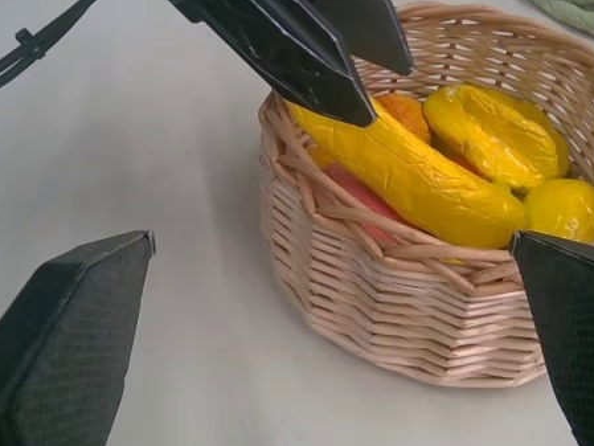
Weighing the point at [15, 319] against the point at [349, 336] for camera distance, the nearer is the point at [15, 319].
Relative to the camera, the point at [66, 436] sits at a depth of 7 cm.
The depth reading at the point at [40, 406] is 6 cm.
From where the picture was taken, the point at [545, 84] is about 31 cm away.
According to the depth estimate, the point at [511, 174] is 30 cm from the camera.
